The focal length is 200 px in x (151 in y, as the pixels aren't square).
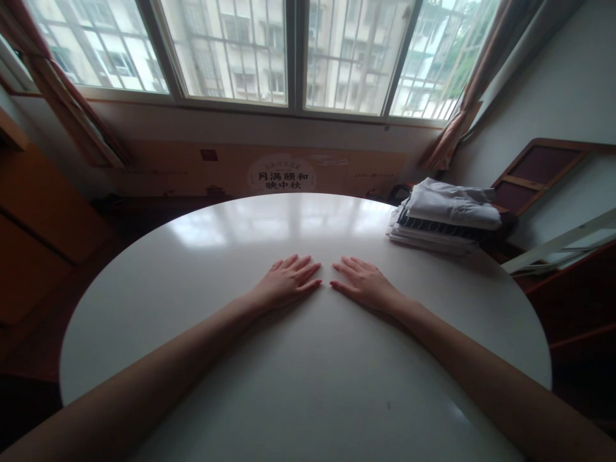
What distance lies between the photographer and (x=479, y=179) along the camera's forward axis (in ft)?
4.66

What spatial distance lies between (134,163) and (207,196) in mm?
465

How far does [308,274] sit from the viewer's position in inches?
14.26

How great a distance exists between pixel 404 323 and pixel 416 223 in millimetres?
275

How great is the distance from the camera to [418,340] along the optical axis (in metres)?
0.27

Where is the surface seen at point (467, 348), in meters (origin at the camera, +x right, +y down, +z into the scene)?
(0.195, 0.190, 0.233)

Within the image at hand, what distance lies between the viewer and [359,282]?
0.33m

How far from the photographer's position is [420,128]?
1475mm

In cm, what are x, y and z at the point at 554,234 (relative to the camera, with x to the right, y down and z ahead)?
(148.4, 2.8, 110.7)

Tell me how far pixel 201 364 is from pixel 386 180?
1.91 metres

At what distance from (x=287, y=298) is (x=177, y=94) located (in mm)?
1567

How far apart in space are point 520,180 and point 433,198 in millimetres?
1423

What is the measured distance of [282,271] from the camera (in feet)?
1.18

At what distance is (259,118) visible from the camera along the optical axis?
1325 mm

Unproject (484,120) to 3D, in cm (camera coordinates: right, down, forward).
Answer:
(129.3, -107.4, 139.3)

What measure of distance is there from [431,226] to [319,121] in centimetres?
136.5

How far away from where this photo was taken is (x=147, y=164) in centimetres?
135.1

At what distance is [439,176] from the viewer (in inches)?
69.01
